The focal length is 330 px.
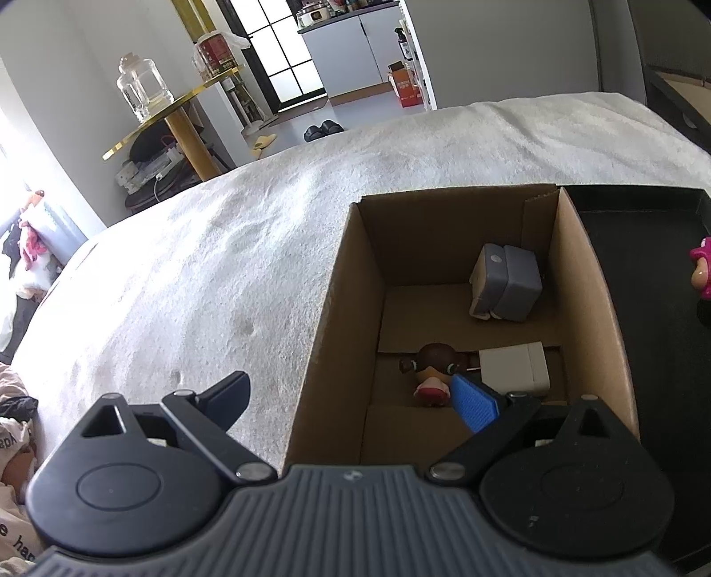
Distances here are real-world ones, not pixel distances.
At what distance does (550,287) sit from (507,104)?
489 millimetres

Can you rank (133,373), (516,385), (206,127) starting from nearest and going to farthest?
(516,385), (133,373), (206,127)

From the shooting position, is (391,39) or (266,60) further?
(266,60)

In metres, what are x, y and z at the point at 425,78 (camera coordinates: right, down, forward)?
(0.367, -1.055, 1.331)

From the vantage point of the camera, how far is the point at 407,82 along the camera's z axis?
1.716 meters

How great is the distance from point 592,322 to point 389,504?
0.155 meters

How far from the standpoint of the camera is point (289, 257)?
1.273 ft

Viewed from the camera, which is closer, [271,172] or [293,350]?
[293,350]

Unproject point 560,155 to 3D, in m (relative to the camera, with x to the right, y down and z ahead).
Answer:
(0.292, -0.194, 0.362)

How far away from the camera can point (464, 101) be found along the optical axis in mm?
1268

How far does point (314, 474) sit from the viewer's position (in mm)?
58

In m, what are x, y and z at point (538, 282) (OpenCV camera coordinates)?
(0.125, -0.008, 0.195)

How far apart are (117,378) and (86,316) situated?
11.90 inches

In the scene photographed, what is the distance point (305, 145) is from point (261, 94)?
106.23 inches

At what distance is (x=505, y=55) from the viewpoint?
1.049 metres

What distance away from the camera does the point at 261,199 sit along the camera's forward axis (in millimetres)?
556

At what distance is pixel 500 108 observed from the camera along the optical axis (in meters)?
0.503

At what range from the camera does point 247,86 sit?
102.13 inches

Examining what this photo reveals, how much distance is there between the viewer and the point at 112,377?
36.1 centimetres

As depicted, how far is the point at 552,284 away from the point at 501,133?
0.353 meters

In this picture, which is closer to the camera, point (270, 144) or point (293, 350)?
point (293, 350)

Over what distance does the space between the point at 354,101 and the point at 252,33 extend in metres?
1.282

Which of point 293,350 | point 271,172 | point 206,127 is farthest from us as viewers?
point 206,127
